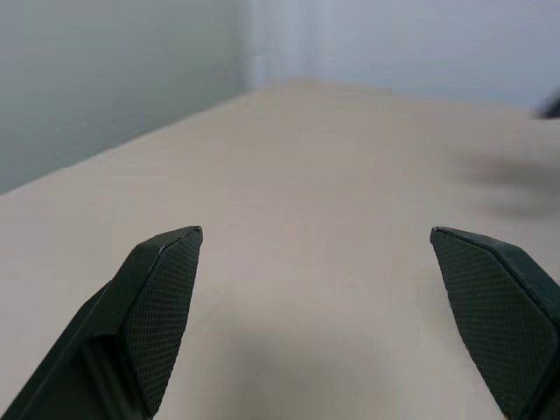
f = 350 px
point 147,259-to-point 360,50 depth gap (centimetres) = 79.2
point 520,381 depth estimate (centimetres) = 6.5
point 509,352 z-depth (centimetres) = 6.7
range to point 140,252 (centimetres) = 7.6
